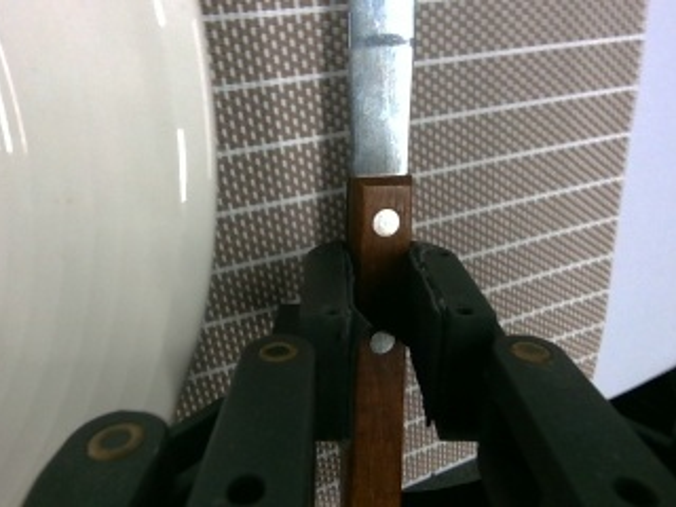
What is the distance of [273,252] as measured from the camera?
0.107 meters

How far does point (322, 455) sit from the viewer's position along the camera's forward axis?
0.121m

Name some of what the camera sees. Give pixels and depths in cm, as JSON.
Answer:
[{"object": "brown wooden handle", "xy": [381, 224], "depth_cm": 8.7}, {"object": "striped placemat", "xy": [527, 159], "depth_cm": 12.3}, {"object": "white plate", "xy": [26, 235], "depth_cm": 6.2}]

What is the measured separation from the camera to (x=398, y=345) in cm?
9.2

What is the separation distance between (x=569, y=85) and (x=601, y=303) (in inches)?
2.93

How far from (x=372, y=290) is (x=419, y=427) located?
0.244 ft

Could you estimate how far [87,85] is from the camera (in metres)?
0.057

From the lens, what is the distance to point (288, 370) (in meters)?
0.063

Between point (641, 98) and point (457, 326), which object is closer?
point (457, 326)

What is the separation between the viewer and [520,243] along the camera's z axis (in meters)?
0.132

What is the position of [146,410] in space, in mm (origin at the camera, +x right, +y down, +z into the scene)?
(-28, 23, 67)

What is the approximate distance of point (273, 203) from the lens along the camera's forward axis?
0.338 feet

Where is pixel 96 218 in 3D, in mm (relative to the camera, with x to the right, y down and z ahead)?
(-33, -5, 62)

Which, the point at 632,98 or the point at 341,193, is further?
the point at 632,98

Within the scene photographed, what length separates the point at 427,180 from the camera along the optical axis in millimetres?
114

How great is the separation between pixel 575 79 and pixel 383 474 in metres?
0.110

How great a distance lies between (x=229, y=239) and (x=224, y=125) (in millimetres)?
25

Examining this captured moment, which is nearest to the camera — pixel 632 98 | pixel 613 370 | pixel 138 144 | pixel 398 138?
pixel 138 144
